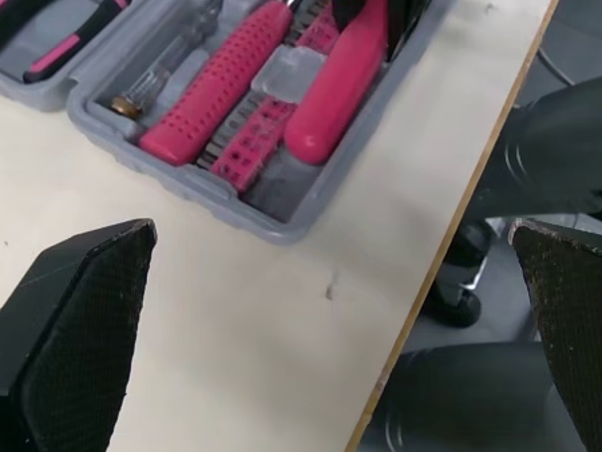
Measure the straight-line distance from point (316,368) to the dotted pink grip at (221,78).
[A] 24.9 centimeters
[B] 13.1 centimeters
[B] 13.1 centimeters
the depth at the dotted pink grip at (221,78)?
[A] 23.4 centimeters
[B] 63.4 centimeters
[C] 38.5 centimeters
[A] 23.4 centimeters
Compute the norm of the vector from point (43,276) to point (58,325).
1.1 centimeters
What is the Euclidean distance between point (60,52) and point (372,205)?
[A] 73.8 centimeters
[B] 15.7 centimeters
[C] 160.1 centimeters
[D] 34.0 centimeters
[B] 15.7 centimeters
